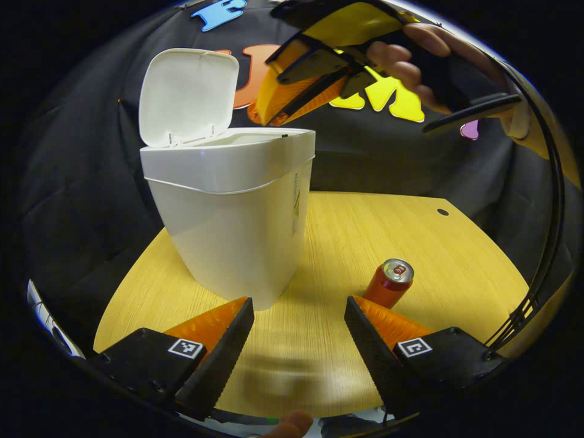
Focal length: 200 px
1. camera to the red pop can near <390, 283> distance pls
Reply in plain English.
The red pop can near <390, 283> has a depth from the camera of 21.5 cm.
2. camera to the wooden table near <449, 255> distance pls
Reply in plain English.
The wooden table near <449, 255> has a depth from the camera of 38.9 cm.
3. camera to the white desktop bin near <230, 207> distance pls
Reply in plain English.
The white desktop bin near <230, 207> has a depth from the camera of 16.1 cm.
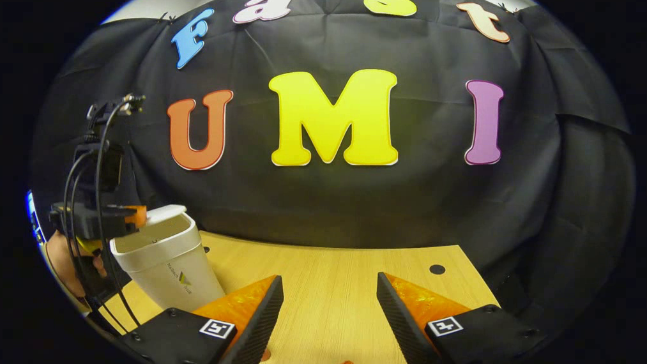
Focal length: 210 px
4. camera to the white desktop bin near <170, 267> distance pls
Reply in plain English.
The white desktop bin near <170, 267> has a depth from the camera of 26.2 cm.
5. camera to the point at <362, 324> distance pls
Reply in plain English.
The point at <362, 324> has a depth from the camera of 35.2 cm.
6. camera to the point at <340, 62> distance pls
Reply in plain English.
The point at <340, 62> has a depth from the camera of 50.1 cm.
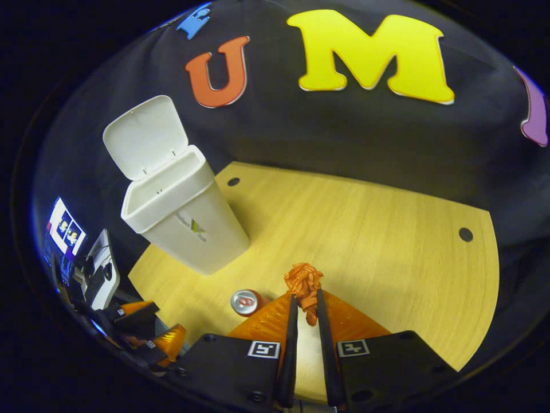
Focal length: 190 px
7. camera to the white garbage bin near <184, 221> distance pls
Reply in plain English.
The white garbage bin near <184, 221> has a depth from the camera of 29.9 cm.
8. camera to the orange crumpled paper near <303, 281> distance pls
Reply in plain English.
The orange crumpled paper near <303, 281> has a depth from the camera of 13.7 cm.
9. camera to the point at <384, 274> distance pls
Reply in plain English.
The point at <384, 274> has a depth from the camera of 31.4 cm.
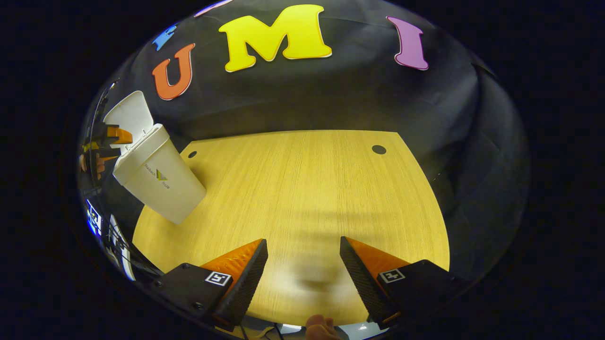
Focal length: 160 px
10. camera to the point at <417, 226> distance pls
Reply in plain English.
The point at <417, 226> has a depth from the camera of 28.0 cm.
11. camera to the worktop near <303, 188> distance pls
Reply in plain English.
The worktop near <303, 188> has a depth from the camera of 39.5 cm.
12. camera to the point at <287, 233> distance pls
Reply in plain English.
The point at <287, 233> has a depth from the camera of 31.7 cm.
